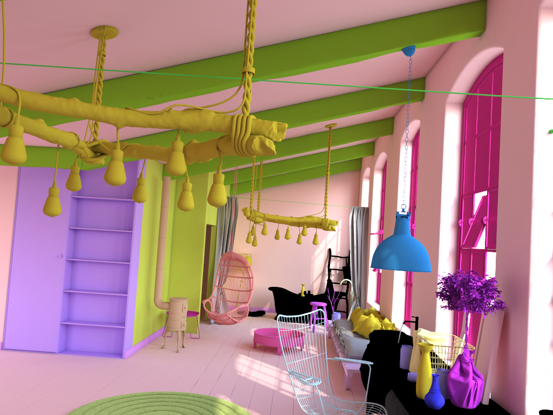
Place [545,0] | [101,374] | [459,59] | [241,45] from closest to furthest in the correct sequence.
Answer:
[545,0], [241,45], [459,59], [101,374]

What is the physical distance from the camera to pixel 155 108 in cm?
540

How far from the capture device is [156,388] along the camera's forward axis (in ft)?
19.0

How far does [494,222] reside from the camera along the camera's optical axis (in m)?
4.32

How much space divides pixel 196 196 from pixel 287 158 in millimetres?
2158

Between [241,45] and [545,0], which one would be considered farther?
[241,45]

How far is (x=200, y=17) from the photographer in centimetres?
356

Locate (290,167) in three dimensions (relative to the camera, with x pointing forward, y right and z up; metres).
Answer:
(10.35, 0.31, 0.99)

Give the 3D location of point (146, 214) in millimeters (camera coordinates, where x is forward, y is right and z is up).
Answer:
(7646, -2074, -19)

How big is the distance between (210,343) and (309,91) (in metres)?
4.77

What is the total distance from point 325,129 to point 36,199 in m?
4.71

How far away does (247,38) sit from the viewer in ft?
7.84

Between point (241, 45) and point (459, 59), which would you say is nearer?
point (241, 45)

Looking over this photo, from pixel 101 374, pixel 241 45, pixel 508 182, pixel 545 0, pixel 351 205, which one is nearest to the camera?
pixel 545 0

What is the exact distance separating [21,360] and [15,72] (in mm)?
4438

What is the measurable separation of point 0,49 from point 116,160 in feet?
6.31

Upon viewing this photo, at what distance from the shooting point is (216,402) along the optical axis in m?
5.33

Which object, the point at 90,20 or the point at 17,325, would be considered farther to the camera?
the point at 17,325

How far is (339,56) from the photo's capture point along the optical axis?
427 cm

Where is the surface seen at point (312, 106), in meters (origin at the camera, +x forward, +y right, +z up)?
(6.30, 0.47, 1.40)

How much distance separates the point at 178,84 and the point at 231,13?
96cm

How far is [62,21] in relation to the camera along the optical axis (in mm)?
3252

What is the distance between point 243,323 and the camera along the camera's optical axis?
34.6 feet
